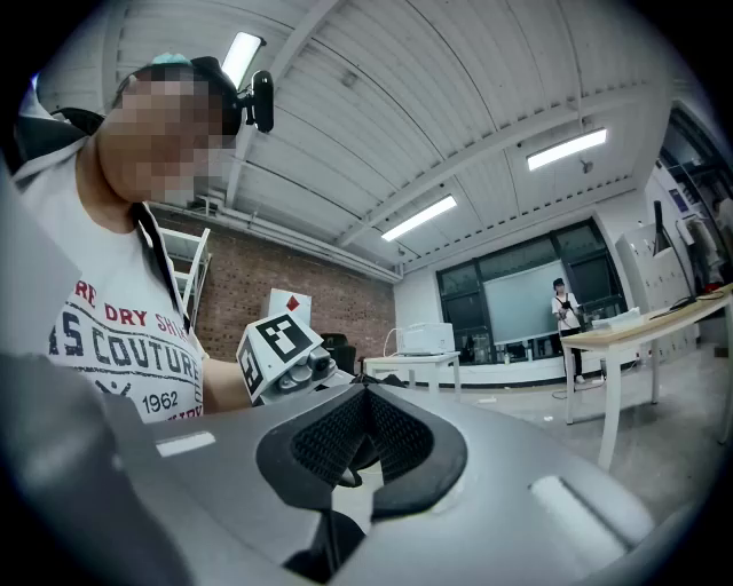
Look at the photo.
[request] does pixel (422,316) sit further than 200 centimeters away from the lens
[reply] Yes.
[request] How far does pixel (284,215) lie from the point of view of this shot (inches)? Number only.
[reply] 99.6
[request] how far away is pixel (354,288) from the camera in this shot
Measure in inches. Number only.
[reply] 145.9
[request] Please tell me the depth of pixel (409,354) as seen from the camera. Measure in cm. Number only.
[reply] 145.4
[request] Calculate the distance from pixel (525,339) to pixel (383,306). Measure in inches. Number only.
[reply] 123.5
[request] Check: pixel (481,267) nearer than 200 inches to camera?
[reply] Yes.
